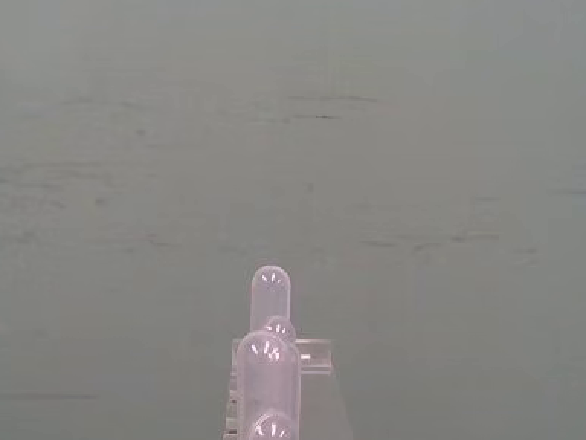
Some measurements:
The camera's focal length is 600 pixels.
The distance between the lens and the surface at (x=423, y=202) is 61 centimetres.
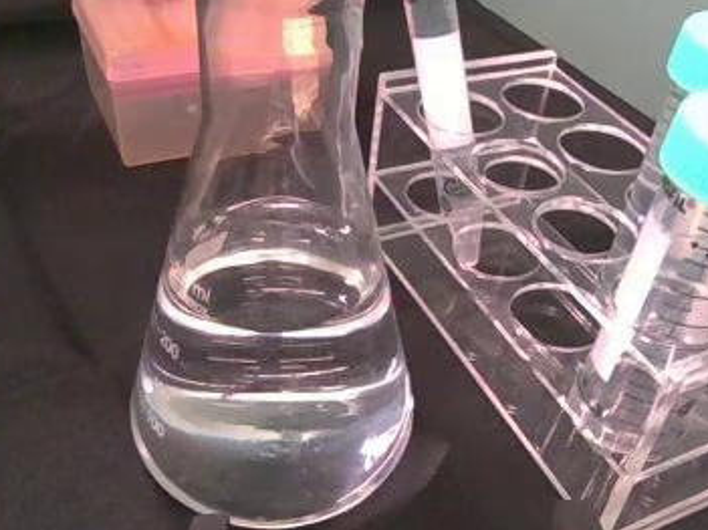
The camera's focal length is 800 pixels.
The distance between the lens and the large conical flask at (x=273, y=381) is 20 centimetres.
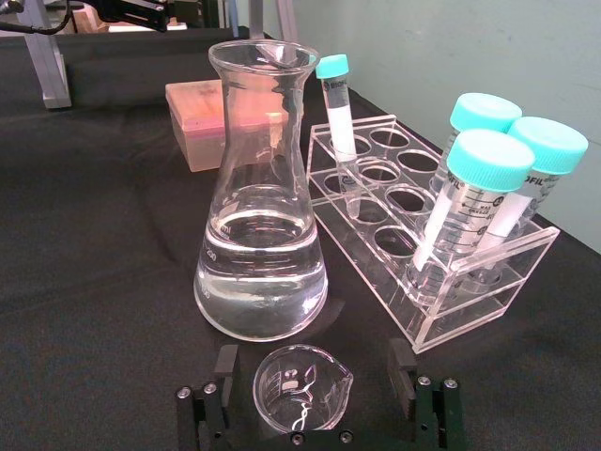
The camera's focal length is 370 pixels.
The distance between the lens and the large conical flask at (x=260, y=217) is 18 centimetres.
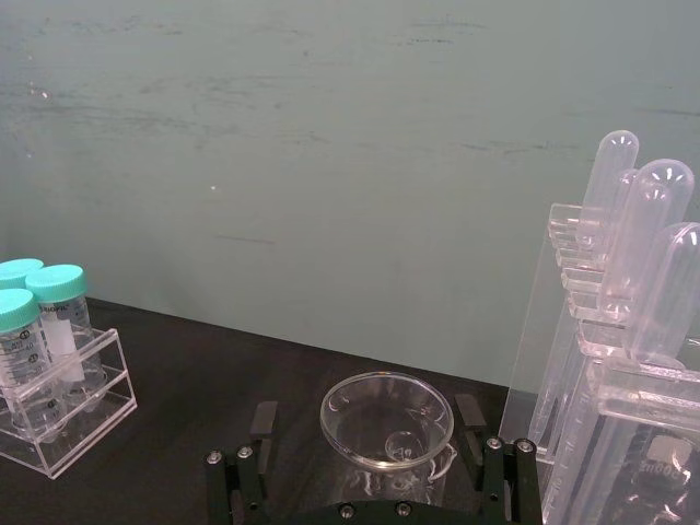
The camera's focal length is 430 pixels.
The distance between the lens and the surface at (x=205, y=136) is 69 centimetres.
